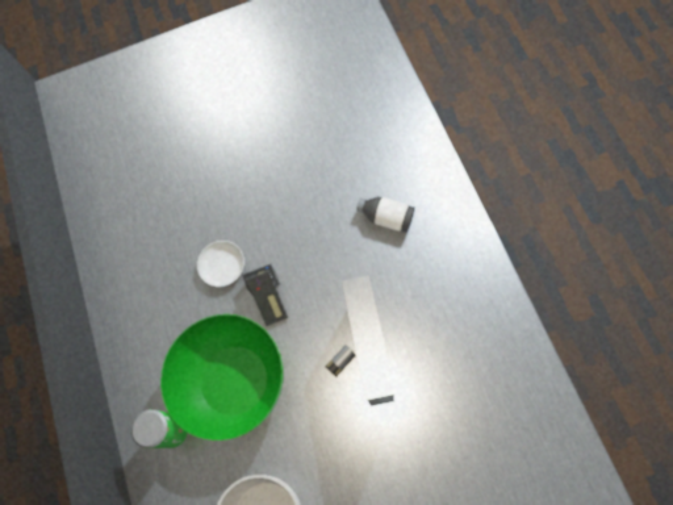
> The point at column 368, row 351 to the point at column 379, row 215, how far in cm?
33.1
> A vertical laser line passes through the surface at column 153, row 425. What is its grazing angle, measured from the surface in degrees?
90
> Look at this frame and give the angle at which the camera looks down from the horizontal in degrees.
71
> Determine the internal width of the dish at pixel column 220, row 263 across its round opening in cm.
9.8
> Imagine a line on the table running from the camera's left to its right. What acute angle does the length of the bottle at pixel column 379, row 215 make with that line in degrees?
20
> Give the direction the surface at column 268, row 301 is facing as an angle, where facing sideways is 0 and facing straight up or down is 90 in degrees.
55
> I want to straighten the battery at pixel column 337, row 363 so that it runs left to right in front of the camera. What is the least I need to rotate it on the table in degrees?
47
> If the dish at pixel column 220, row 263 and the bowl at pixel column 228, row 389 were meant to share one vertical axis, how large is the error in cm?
24.6
